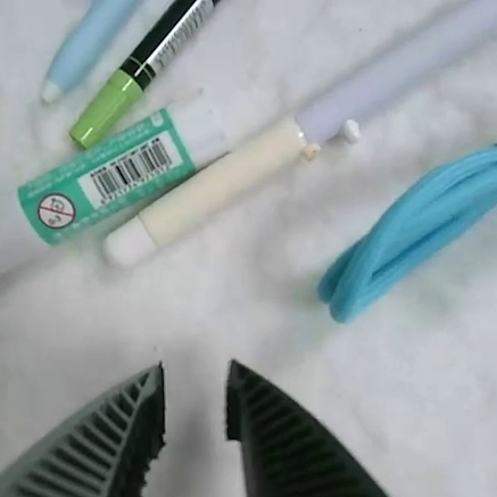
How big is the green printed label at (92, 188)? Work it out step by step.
Actual size ≈ 4.8 cm
Edges: (31, 222), (181, 140)
Apparent size = √((181 - 31)² + (222 - 140)²) = 171 px
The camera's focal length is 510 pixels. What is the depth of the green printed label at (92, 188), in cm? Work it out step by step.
Depth = focal length · actual size / apparent size = 510 · 4.8 / 171 = 14.3 cm
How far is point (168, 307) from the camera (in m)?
0.147
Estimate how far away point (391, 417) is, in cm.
13.1
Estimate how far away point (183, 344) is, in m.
0.145
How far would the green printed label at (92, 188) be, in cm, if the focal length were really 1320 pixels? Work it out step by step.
Depth = focal length · actual size / apparent size = 1320 · 4.8 / 171 = 37.1 cm
